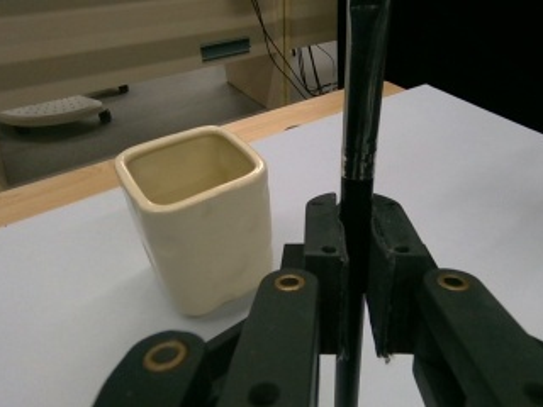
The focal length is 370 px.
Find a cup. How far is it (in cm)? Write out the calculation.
Location: (194, 173)
Opposite edges: (178, 135), (239, 295)
Size in the image = sqrt((239 - 178)**2 + (295 - 135)**2) = 171 px
Real size ~ 12.3 cm
Depth = focal length * real size / size in the image = 370 * 12.3 / 171 = 26.6 cm
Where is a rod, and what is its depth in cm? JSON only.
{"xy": [369, 16], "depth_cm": 7.0}
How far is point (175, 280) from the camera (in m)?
0.23
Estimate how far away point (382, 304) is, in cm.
8.0
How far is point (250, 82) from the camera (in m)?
1.90
